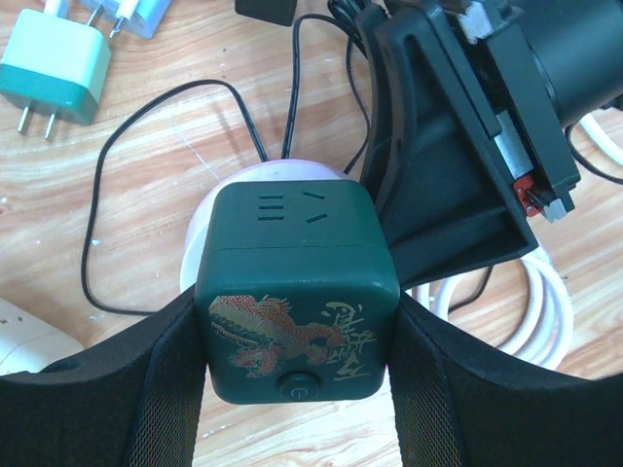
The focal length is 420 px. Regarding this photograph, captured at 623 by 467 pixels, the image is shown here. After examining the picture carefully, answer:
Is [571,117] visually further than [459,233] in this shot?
No

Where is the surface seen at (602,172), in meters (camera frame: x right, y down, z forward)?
(0.198, -0.041, 0.288)

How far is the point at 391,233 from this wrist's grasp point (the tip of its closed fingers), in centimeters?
4.9

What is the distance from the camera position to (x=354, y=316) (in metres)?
0.110

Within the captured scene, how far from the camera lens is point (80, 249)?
220mm

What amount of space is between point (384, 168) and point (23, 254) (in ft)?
0.620

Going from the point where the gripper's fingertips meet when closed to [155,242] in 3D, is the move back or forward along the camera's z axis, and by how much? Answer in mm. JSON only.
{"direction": "forward", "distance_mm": 79}

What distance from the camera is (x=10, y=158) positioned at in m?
0.218

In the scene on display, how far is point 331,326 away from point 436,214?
0.079 m

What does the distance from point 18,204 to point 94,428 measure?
0.665 ft

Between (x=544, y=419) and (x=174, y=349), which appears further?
(x=174, y=349)

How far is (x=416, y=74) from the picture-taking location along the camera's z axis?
0.438 ft

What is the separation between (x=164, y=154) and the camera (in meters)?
0.234

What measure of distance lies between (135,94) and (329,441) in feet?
0.734

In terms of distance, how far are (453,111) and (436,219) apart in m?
0.047

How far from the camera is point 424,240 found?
173mm

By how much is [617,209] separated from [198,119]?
0.284 metres

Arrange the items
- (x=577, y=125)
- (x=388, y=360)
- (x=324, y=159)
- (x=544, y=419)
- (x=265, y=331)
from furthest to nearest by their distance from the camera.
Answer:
(x=577, y=125) > (x=324, y=159) > (x=388, y=360) > (x=265, y=331) > (x=544, y=419)

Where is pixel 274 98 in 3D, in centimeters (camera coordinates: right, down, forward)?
(-2.2, -8.0, 25.0)

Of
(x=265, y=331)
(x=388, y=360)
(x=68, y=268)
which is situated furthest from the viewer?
(x=68, y=268)

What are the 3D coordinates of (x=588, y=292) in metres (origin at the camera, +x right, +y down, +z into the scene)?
(0.183, 0.039, 0.279)

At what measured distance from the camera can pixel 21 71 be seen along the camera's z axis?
198mm

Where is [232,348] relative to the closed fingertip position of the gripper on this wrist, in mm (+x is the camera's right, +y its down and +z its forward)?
(-18, 11, -35)

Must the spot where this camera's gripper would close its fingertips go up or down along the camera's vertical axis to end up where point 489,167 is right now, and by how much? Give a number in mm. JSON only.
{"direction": "up", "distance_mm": 42}

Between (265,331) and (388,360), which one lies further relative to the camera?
(388,360)

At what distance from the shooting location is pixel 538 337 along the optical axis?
262mm

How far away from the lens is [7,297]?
8.30 inches
